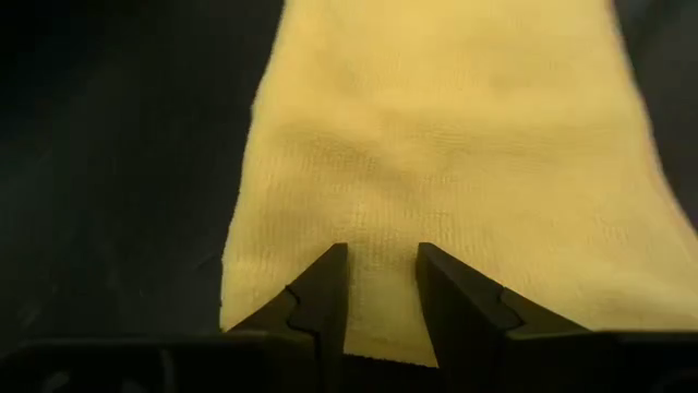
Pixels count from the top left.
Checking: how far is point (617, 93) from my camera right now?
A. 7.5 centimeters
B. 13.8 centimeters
B
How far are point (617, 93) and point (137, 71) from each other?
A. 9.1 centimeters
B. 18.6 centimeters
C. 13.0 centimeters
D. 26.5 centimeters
B
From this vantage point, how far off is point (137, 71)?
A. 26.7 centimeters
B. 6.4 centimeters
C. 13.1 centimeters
C
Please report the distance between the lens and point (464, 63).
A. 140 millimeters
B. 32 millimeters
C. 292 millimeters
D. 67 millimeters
A
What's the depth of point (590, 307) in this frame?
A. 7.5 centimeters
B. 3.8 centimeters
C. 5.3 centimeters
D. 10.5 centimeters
D
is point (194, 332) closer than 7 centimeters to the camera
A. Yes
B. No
B
